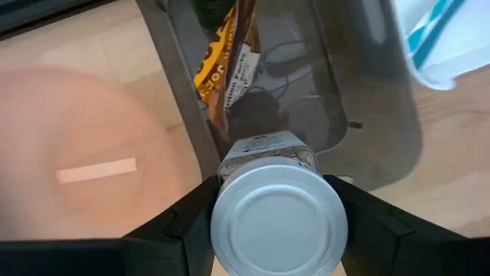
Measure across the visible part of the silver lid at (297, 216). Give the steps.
Physical size ≈ 4.0 cm
Edge pixels: (212, 216), (344, 216)
Size in pixels = 344 - 212 = 132 px
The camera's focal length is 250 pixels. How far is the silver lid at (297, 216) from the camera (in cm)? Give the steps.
Depth = focal length · physical size / size in pixels = 250 · 4.0 / 132 = 7.6 cm
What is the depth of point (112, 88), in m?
0.217
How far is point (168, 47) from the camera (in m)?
0.215
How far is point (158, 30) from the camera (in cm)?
21.2
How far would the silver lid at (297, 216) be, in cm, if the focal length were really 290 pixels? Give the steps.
Depth = focal length · physical size / size in pixels = 290 · 4.0 / 132 = 8.8 cm
